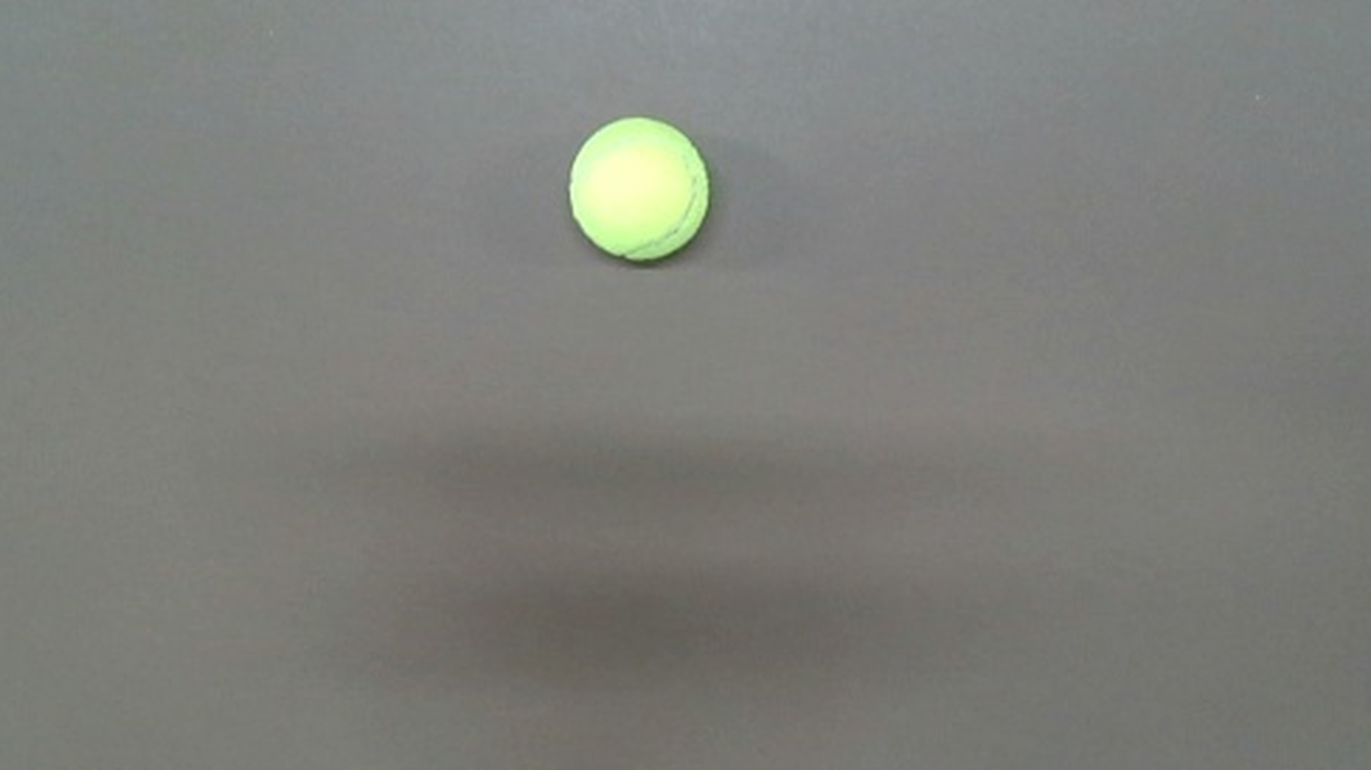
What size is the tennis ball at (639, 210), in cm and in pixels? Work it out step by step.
Real size: about 6.7 cm
Edge pixels: (639, 119), (639, 262)
Size in the image = 262 - 119 = 143 px
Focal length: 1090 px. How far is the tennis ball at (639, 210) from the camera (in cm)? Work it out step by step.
Distance = focal length * real size / size in the image = 1090 * 6.7 / 143 = 51.1 cm
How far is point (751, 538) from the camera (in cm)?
58.7
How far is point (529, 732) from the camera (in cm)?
61.3
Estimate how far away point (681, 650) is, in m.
0.60
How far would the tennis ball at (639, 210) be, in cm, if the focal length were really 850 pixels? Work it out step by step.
Distance = focal length * real size / size in the image = 850 * 6.7 / 143 = 39.8 cm
